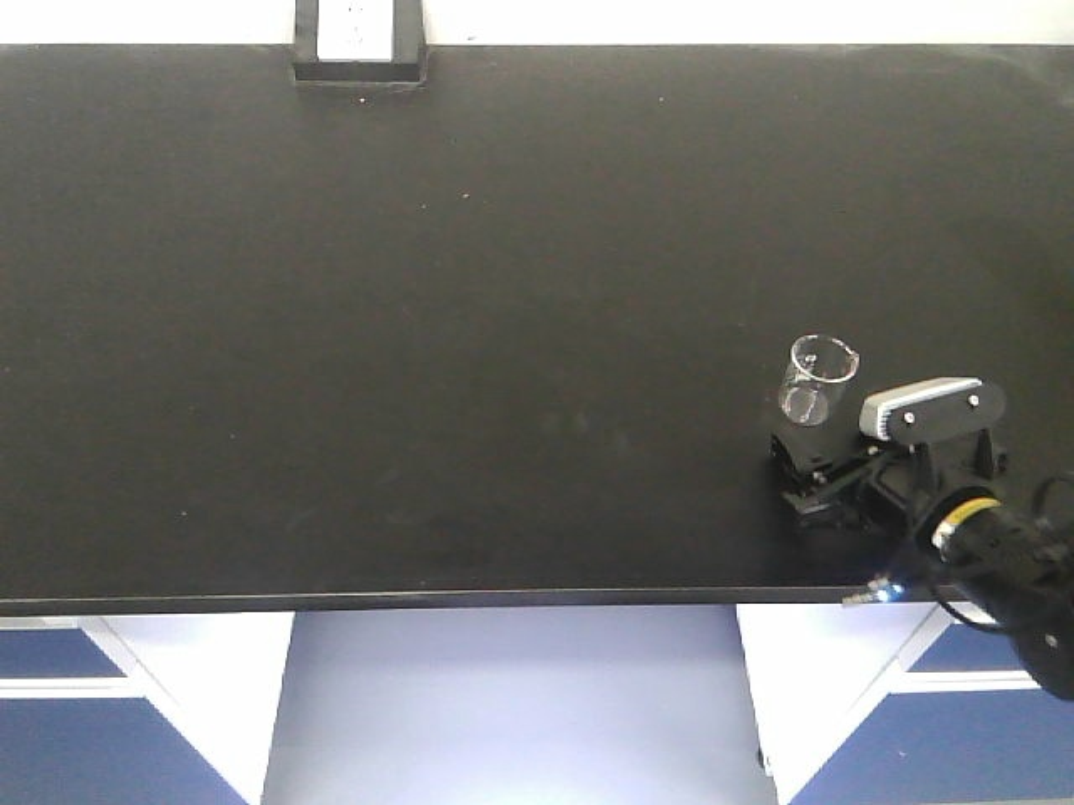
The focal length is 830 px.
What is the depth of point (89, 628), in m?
0.665
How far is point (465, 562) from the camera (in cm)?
57.4
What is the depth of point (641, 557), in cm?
57.4
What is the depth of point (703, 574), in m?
0.572
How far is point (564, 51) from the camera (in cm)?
103.7
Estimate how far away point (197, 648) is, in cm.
87.5
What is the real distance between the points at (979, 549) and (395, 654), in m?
1.036
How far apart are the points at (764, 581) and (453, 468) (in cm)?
23.8
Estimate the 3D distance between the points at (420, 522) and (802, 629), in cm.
61.9
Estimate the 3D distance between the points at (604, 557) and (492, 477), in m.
0.107
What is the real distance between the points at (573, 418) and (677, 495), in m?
0.105
